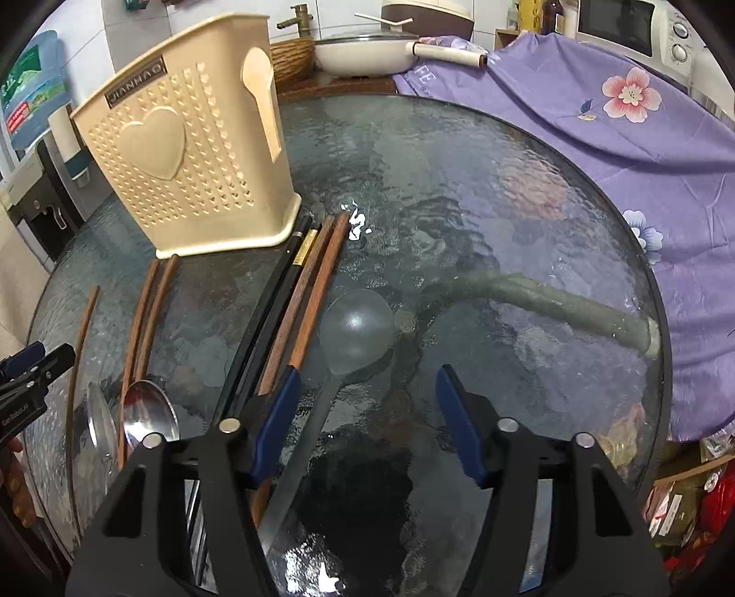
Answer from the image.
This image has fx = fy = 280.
Relative to the camera, is the grey ladle at (357, 331) nearer than the point at (528, 420)? -> no
The white pan at (363, 55) vs the cream perforated utensil holder at (184, 170), which is nearer the lens? -> The cream perforated utensil holder, by the look of it.
Identify whichever of the point at (449, 191) and the point at (275, 516) lies farther from the camera. -> The point at (449, 191) is the more distant one.
Guess how far the point at (329, 296) is from the lens. -> Around 16.5 cm.
